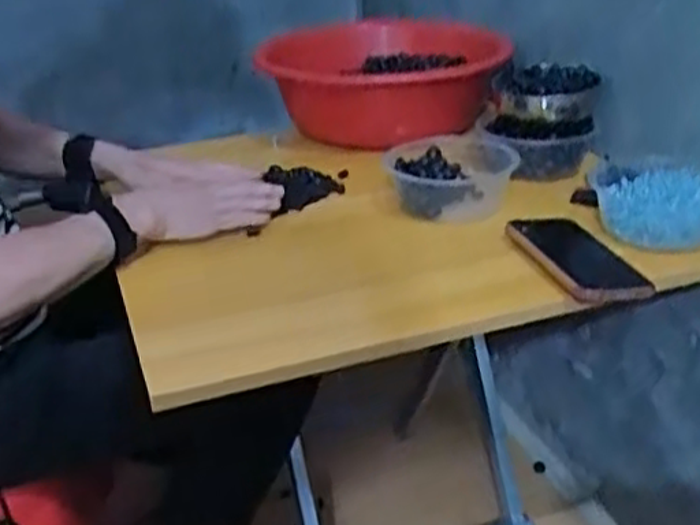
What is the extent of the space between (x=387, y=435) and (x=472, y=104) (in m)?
0.520

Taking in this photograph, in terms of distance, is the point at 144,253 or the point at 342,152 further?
the point at 342,152

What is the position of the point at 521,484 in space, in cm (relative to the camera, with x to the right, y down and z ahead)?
(26.9, 34.9, 135.2)

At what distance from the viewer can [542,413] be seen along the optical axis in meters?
1.353

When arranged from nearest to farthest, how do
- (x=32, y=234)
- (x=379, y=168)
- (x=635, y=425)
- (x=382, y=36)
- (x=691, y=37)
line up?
1. (x=32, y=234)
2. (x=691, y=37)
3. (x=379, y=168)
4. (x=635, y=425)
5. (x=382, y=36)

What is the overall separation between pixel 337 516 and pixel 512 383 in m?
0.391

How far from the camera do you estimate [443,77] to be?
43.32 inches

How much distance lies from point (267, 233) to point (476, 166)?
0.293 metres

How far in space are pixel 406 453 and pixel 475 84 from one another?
1.856ft

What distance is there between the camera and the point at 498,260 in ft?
2.801

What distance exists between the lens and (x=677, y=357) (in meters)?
1.011

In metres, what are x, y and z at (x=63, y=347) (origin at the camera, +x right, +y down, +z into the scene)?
(-0.268, 0.080, 0.799)

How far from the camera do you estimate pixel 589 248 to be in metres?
0.923

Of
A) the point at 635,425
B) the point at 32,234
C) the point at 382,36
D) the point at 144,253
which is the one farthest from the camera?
the point at 382,36

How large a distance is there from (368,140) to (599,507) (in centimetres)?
59.7

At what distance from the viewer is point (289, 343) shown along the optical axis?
0.706m

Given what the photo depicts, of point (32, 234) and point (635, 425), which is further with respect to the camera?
point (635, 425)

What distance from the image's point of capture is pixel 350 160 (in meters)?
1.084

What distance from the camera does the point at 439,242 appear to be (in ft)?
2.839

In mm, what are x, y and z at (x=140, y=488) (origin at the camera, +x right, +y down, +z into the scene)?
(-226, 243, 919)

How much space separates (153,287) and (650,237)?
493 millimetres

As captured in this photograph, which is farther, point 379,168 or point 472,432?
point 472,432

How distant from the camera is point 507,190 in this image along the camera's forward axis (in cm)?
95.9
